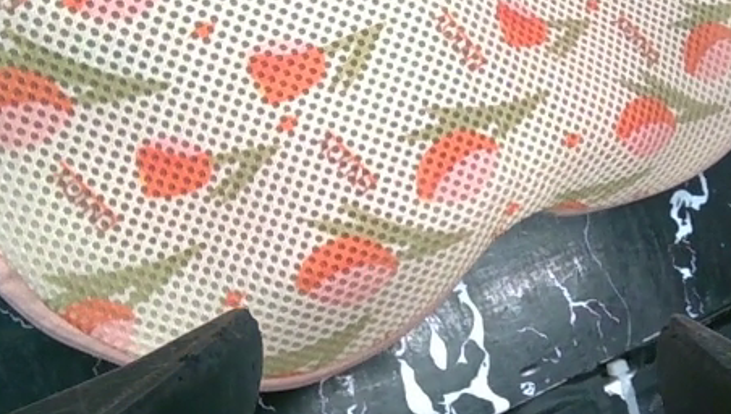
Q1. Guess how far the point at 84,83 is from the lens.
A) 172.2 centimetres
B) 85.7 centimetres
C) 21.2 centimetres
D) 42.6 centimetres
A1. C

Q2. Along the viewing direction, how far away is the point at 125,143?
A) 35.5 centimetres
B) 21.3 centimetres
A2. B

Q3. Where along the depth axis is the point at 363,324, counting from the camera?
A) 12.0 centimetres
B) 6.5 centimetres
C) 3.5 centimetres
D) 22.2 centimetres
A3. D

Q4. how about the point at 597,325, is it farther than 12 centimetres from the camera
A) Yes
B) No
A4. A

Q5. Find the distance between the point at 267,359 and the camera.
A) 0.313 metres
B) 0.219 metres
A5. B

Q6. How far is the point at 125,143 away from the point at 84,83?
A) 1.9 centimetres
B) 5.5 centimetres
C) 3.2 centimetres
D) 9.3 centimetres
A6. A

